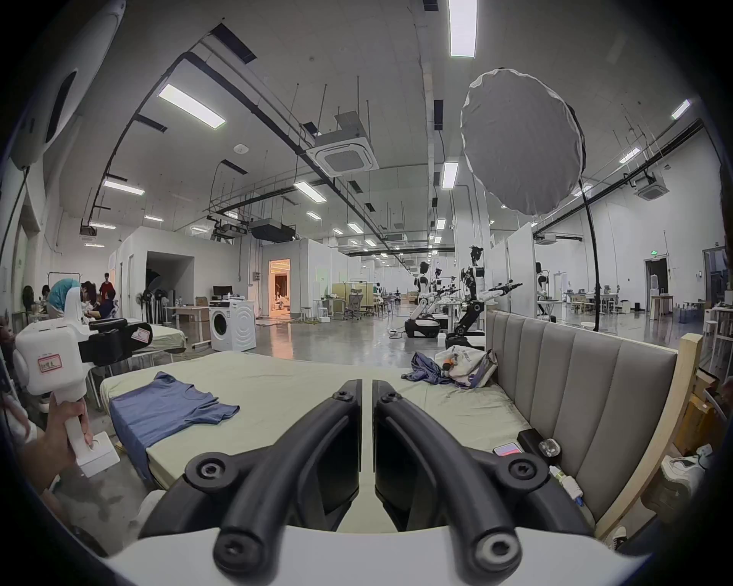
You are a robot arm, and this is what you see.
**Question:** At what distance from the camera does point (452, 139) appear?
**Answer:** About 4.773 meters from the camera.

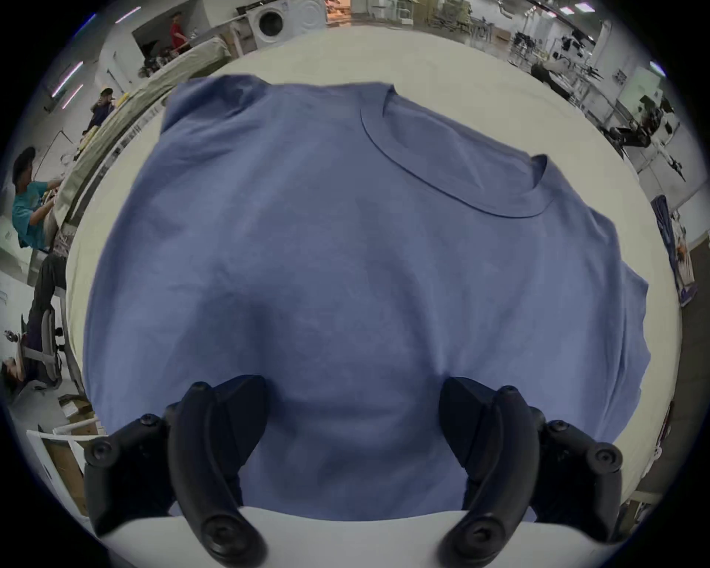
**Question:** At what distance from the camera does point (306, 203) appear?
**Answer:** About 0.102 meters from the camera.

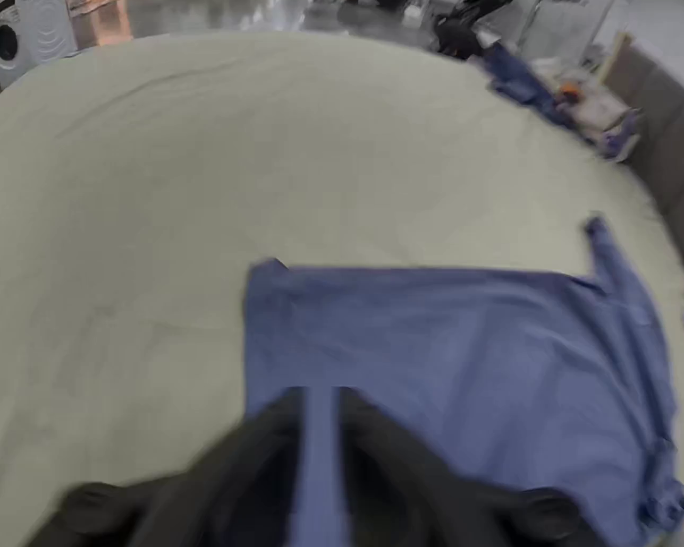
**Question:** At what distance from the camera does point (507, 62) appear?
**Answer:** About 0.627 meters from the camera.

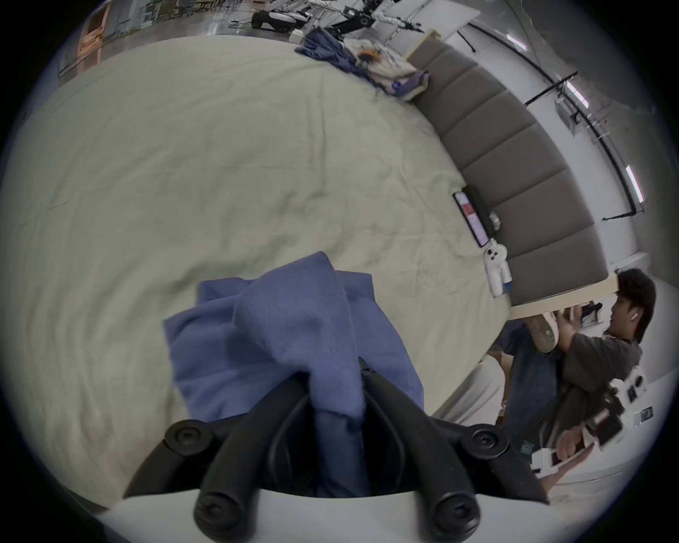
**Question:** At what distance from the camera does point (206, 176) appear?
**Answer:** About 0.166 meters from the camera.

